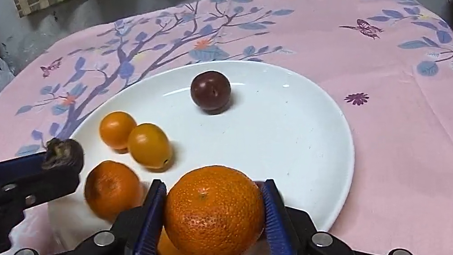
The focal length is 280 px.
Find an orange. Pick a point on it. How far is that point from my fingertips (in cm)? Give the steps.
Where the fingertips would meet: pixel (216, 193), depth ≈ 12.9 cm
Orange: pixel (213, 207), depth ≈ 10.4 cm
Ahead = object depth - fingertip depth = 10.4 - 12.9 = -2.5 cm
Right of the fingertips ≈ -0.1 cm
Down from the fingertips ≈ -0.1 cm
Total distance = √(ahead² + right² + down²) = √((-2.5)² + (-0.1)² + (-0.1)²) = 2.5 cm
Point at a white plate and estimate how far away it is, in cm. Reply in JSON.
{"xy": [283, 130], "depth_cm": 24.3}
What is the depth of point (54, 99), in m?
0.413
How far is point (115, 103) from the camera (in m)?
0.298
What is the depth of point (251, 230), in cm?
10.4
